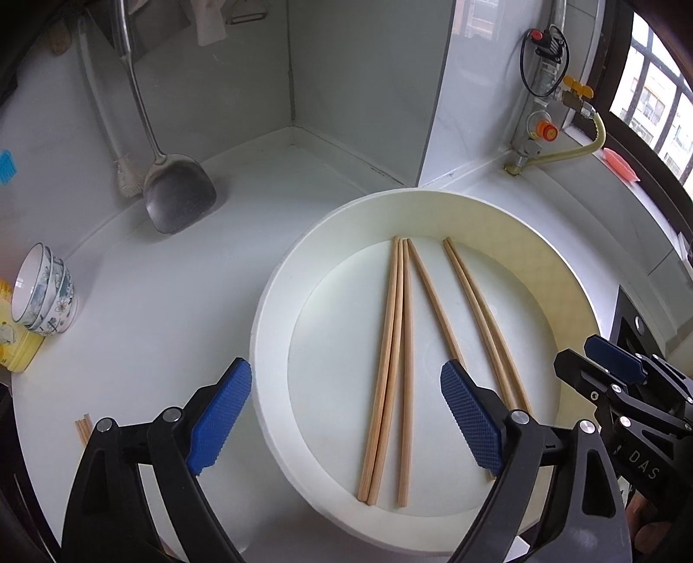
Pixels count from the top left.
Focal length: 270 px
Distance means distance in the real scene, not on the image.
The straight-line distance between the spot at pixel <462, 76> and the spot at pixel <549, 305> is 10.1 in.
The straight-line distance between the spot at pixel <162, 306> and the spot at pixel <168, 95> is 11.0 in.
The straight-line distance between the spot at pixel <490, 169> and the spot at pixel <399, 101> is 9.8 in.
